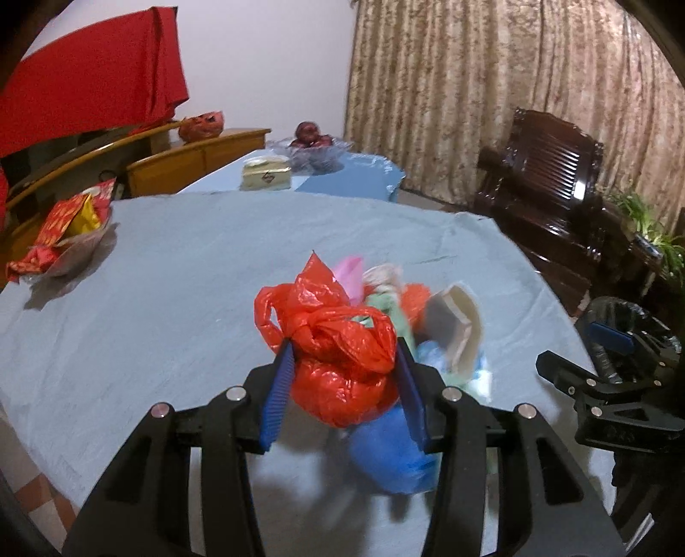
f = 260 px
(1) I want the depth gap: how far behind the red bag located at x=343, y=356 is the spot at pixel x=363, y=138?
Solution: 215.5 cm
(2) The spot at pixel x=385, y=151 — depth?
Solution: 218.9 cm
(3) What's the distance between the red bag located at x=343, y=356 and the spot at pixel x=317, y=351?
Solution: 1.1 cm
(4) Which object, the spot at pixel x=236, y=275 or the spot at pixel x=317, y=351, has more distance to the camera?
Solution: the spot at pixel x=236, y=275
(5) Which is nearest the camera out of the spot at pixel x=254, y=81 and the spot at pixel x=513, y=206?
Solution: the spot at pixel x=513, y=206
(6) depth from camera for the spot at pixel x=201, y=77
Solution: 105.9 cm
